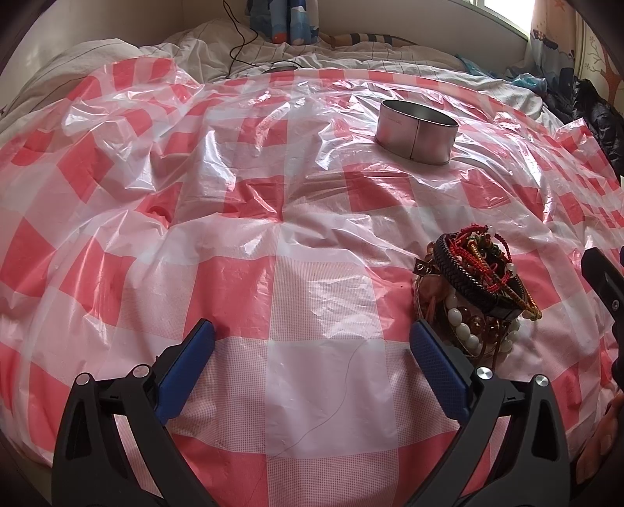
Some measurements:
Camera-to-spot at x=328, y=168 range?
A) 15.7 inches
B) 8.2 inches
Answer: B) 8.2 inches
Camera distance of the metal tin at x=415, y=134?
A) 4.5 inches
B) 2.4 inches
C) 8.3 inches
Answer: C) 8.3 inches
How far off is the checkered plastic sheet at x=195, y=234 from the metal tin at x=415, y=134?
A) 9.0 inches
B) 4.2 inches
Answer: A) 9.0 inches
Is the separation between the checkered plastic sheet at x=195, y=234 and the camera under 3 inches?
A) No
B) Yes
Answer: A) No
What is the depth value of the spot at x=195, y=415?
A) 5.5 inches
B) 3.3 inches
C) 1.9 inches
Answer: B) 3.3 inches
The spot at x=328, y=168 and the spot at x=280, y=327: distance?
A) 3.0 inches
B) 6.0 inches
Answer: B) 6.0 inches
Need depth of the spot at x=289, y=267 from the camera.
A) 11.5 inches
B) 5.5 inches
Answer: B) 5.5 inches
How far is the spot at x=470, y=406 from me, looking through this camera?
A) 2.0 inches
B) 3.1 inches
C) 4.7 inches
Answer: A) 2.0 inches
